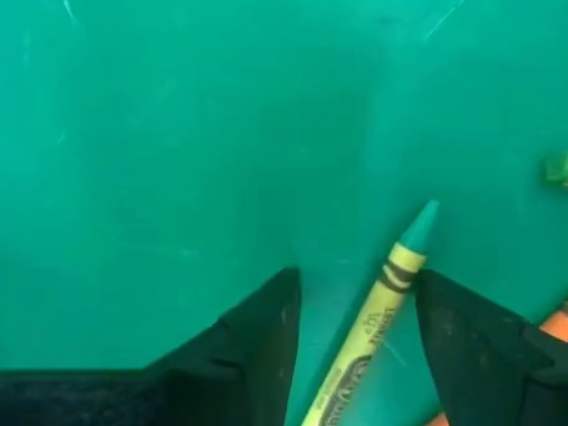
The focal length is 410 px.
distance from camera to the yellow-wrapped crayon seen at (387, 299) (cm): 11
